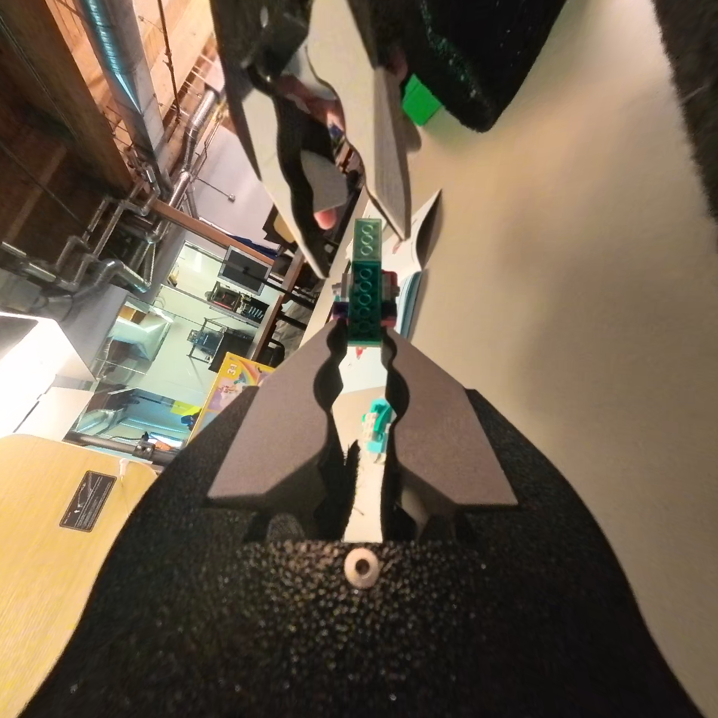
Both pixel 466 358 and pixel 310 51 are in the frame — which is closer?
pixel 310 51

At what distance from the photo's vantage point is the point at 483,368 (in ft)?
0.641

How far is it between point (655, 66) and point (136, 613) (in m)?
0.313

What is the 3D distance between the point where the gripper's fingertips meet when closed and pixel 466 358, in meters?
0.098

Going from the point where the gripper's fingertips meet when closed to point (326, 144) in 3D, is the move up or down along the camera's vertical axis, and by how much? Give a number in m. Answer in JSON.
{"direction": "up", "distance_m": 0.121}

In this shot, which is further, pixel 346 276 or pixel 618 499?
pixel 346 276

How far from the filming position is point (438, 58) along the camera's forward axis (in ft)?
0.527

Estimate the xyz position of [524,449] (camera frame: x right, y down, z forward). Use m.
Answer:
(0.041, 0.023, 0.075)

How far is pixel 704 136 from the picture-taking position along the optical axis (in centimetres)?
13.4

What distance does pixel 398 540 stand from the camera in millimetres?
201

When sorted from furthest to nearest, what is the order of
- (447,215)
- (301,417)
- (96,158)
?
(96,158) → (447,215) → (301,417)

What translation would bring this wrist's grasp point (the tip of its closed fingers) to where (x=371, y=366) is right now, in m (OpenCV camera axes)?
(0.014, 0.024, 0.180)

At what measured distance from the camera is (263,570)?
0.049 metres

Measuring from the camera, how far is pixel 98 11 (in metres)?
2.270

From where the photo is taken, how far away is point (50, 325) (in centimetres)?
47.1

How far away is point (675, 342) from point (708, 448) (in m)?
0.040

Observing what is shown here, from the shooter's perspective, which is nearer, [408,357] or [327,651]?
[327,651]

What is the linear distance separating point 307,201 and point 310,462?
154mm

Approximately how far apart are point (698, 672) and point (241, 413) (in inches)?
5.76

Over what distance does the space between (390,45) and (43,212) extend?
5.068 m

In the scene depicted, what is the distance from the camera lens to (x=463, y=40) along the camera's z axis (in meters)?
0.166

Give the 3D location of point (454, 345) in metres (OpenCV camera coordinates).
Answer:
(0.073, -0.010, 0.229)

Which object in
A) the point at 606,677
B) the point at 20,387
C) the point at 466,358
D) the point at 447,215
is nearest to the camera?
the point at 606,677

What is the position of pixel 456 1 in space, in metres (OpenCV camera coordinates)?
(0.052, -0.192, 0.162)

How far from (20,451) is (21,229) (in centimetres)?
446.3

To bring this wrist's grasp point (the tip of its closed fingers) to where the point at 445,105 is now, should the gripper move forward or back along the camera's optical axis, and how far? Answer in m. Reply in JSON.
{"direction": "forward", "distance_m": 0.108}

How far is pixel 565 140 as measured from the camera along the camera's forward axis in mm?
209
